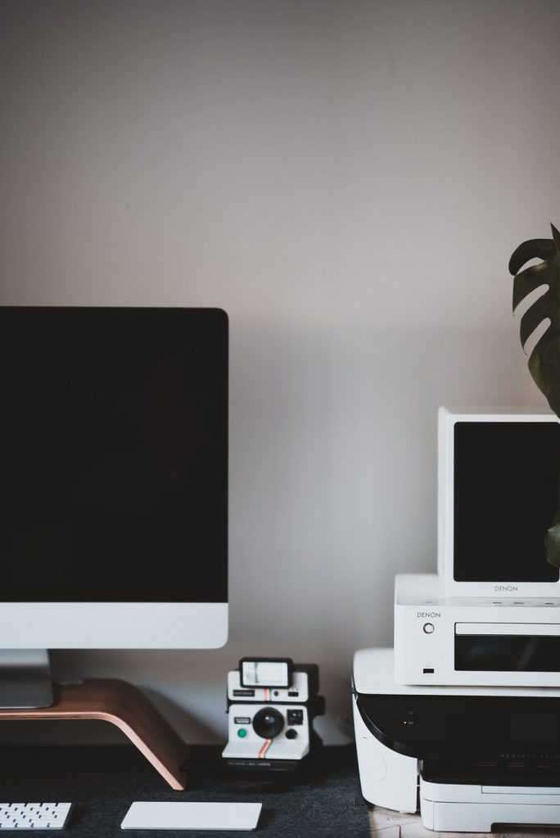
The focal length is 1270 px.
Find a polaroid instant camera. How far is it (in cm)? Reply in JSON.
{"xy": [272, 716], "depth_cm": 151.7}
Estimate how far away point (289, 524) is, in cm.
167.9
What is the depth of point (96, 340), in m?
1.50
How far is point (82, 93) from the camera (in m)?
1.68
